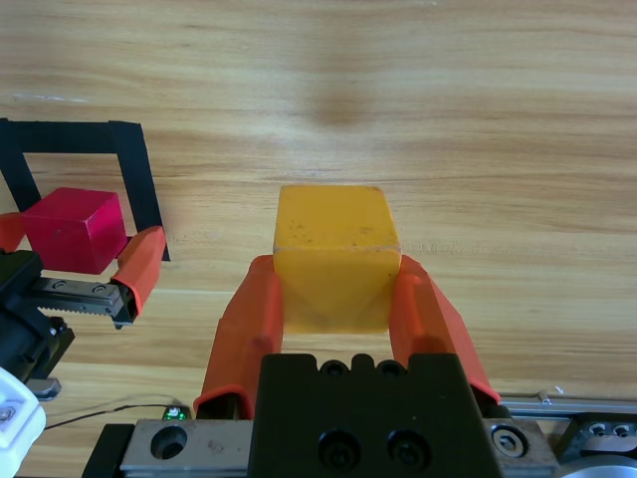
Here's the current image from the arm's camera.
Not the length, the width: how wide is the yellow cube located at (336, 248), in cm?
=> about 4.1 cm
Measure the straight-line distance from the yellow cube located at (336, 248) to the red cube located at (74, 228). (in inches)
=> about 7.2 in
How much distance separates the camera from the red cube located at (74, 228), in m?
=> about 0.229 m
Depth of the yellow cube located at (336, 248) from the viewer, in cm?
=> about 12.5 cm
